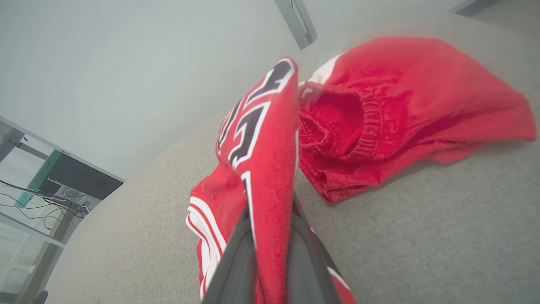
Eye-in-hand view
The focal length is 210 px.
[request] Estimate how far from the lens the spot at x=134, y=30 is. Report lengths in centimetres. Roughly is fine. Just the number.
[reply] 55
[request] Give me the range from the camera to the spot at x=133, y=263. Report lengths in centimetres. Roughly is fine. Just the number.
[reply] 30
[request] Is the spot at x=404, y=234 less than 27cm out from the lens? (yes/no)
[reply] yes
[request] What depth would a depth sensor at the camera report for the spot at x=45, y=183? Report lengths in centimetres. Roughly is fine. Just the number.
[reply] 100
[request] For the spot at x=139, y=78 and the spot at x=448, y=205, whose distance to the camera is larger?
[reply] spot at x=139, y=78
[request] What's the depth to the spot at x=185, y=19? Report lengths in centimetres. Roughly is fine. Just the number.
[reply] 55
